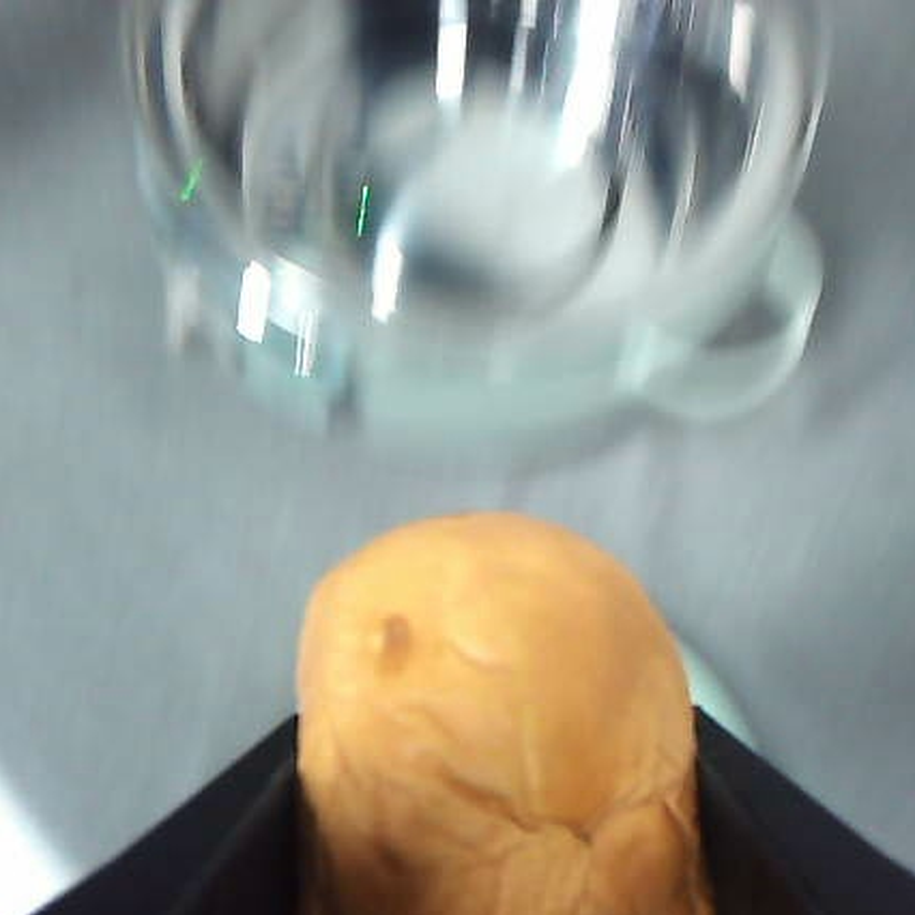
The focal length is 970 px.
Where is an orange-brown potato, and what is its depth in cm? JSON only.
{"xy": [501, 774], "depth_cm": 9.8}
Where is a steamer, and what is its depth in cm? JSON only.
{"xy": [480, 196], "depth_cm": 44.4}
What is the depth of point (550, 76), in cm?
43.4
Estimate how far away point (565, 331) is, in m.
0.315
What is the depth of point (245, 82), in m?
0.386
